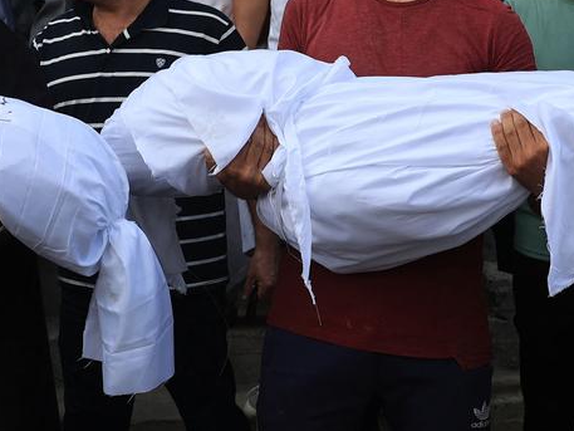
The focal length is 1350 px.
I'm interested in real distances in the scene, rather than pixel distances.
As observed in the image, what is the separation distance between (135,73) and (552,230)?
4.99ft

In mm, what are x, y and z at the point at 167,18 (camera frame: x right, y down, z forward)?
(-339, -562, 3834)

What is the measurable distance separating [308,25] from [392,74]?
0.96 ft

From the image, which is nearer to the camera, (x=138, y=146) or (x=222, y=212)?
(x=138, y=146)

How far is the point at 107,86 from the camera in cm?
378

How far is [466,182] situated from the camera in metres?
2.72

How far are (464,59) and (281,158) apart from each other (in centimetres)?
56

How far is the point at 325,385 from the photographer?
2.99 m

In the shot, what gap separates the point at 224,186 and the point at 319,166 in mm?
340

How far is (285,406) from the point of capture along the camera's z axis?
3.03m

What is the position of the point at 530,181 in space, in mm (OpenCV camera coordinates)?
(495, -69, 2716)

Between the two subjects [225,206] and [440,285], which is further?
[225,206]

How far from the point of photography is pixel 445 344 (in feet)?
9.82

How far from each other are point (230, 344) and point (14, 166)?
7.88 ft

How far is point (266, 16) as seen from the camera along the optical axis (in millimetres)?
4955

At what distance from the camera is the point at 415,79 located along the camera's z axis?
2.83m

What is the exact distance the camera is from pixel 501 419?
469cm

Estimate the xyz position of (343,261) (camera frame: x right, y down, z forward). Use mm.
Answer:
(121, 98, 2872)

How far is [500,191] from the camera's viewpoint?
2752 mm

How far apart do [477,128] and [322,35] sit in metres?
0.60

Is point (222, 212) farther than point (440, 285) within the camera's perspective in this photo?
Yes
